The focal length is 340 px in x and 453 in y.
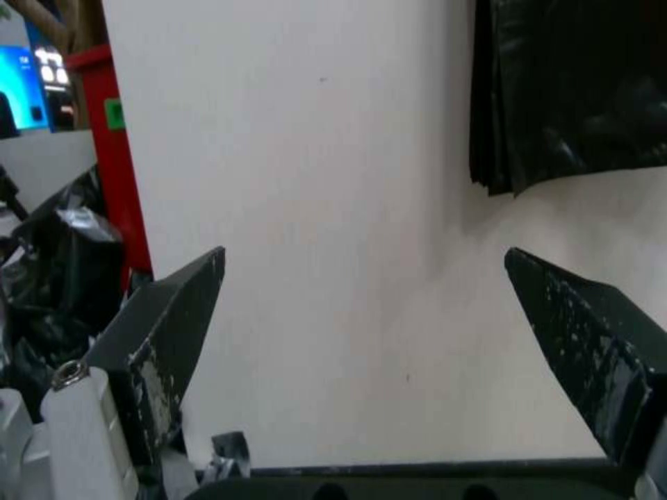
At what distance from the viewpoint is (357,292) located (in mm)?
482

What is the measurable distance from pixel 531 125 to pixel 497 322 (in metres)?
0.21

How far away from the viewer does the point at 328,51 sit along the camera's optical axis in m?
0.42

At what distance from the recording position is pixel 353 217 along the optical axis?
0.46 meters

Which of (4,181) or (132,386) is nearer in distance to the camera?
(132,386)

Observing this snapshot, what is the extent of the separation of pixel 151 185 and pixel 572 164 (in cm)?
54.1

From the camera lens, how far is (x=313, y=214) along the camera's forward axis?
0.46 meters

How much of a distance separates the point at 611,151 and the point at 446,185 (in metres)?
0.18

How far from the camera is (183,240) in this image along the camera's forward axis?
49.0cm

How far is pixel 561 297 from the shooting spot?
0.311 ft

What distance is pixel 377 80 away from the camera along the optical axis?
41.9 cm

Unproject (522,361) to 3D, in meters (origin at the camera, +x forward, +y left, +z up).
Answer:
(0.485, -0.268, -0.116)

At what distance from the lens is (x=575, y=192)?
1.411 feet

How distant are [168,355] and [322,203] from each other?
0.38m

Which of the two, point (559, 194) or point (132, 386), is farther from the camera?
point (559, 194)

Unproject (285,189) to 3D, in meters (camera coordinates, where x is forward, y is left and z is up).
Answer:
(0.459, 0.066, 0.064)

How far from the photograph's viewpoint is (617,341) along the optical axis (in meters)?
0.08

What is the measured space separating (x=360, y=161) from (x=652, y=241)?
0.38 meters

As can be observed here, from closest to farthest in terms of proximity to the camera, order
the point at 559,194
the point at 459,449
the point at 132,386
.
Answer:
the point at 132,386 < the point at 559,194 < the point at 459,449

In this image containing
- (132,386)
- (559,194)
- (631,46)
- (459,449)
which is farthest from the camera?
(459,449)

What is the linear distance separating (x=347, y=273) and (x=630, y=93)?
1.149 feet

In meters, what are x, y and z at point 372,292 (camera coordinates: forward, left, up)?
(0.480, -0.052, -0.041)

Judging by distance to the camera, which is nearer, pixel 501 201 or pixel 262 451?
pixel 501 201
